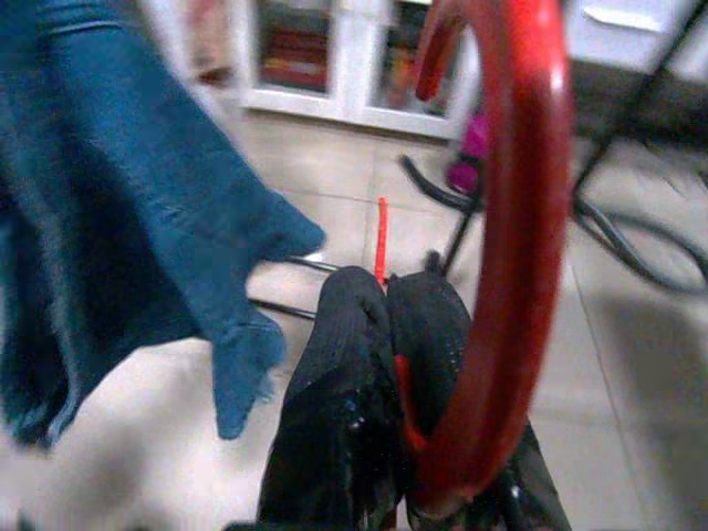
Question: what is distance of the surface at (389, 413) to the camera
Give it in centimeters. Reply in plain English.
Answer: The depth of the surface at (389, 413) is 6.0 centimeters.

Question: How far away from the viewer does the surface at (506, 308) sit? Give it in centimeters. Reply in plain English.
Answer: In camera coordinates, the surface at (506, 308) has a depth of 6.4 centimeters.

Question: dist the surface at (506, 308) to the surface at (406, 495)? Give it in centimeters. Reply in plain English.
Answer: From the surface at (506, 308) to the surface at (406, 495) it is 3.1 centimeters.

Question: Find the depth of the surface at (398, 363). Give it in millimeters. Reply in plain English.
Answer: The surface at (398, 363) sits 68 millimeters from the camera.

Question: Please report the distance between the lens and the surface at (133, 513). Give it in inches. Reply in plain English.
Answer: The surface at (133, 513) is at a depth of 28.0 inches.

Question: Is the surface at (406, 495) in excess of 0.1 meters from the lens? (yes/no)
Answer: no

